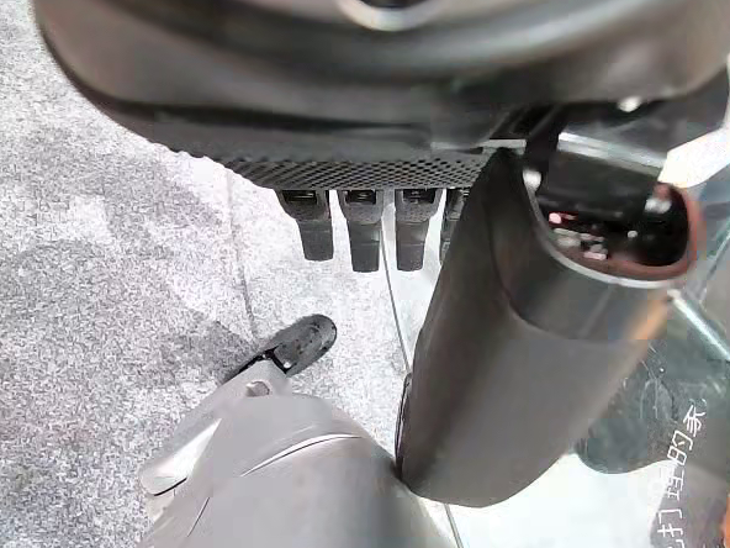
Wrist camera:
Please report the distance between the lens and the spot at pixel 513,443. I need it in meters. Approx. 0.065 meters.
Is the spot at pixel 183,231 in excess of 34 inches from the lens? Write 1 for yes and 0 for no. 0
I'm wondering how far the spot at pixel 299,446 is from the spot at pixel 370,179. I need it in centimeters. Approx. 10.1 centimeters.
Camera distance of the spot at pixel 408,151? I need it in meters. Approx. 0.063 meters.
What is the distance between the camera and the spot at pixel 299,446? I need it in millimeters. Approx. 137 millimeters.
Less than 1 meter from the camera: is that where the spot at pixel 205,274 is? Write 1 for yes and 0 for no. 1
